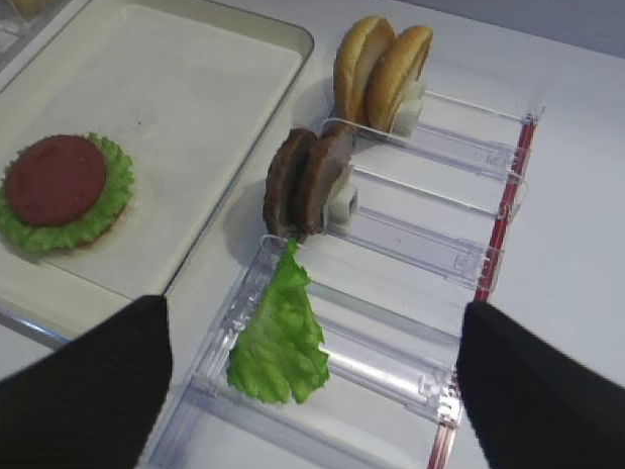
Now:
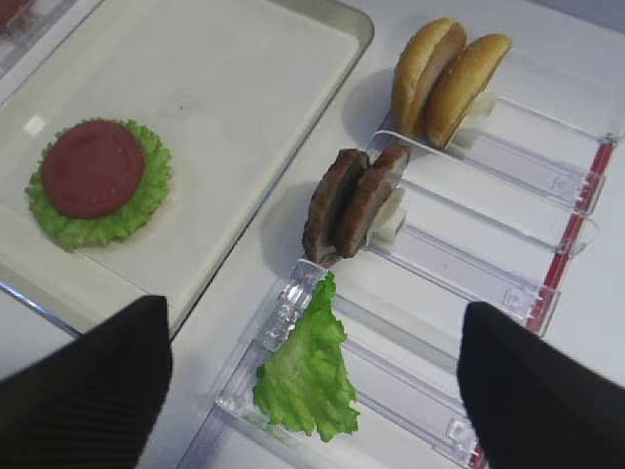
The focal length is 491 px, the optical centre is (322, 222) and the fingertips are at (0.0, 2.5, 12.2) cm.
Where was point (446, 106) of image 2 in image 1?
[383, 90]
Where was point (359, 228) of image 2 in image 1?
[314, 196]
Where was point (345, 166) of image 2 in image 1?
[296, 140]
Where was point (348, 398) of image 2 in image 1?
[317, 341]
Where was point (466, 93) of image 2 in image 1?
[398, 74]
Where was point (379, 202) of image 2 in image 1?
[330, 175]
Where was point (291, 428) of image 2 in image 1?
[267, 401]
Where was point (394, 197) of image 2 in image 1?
[344, 173]
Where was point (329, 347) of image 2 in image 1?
[295, 295]
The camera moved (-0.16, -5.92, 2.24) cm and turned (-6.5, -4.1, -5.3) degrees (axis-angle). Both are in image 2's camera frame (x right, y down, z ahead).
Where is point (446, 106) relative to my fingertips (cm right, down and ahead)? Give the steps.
Match in image 1: (383, 90)
Lens distortion: small
With the camera's turn undone = (383, 90) rotated by (6.5, 4.1, 5.3) degrees = (437, 34)
Shift in y = 34 - 106 = -72 px
Pixels from centre = 34 - 222 = -188 px
Depth = (focal length · move down - pixels from centre · move ahead) / shift = (491 · (-5.92) - (-188) · 2.24) / (-72) = (-2906.72 - (-421.12)) / (-72) = -2485.6 / (-72) = 34.5 cm
Right of the camera = (x - centre x) · depth / focal length = (446 - 322) · 34.5 / 491 = 8.7 cm
Down from the camera = (y - centre y) · depth / focal length = (106 - 222) · 34.5 / 491 = -8.2 cm
From the fingertips = (right, down, depth) - fingertips = (8.7, -8.2, 34.5) - (0.0, 2.5, 12.2) = (8.7, -10.7, 22.3) cm
If I closed now, would that point be between the fingertips? no
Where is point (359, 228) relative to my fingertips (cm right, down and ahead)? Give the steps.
Match in image 1: (314, 196)
Lens distortion: small
With the camera's turn undone = (314, 196) rotated by (6.5, 4.1, 5.3) degrees = (354, 141)
Shift in y = 141 - 228 = -87 px
Pixels from centre = 141 - 222 = -81 px
Depth = (focal length · move down - pixels from centre · move ahead) / shift = (491 · (-5.92) - (-81) · 2.24) / (-87) = (-2906.72 - (-181.44)) / (-87) = -2725.28 / (-87) = 31.3 cm
Right of the camera = (x - centre x) · depth / focal length = (359 - 322) · 31.3 / 491 = 2.4 cm
Down from the camera = (y - centre y) · depth / focal length = (228 - 222) · 31.3 / 491 = 0.4 cm
From the fingertips = (right, down, depth) - fingertips = (2.4, 0.4, 31.3) - (0.0, 2.5, 12.2) = (2.4, -2.1, 19.1) cm
If I closed now, would that point be between the fingertips? no
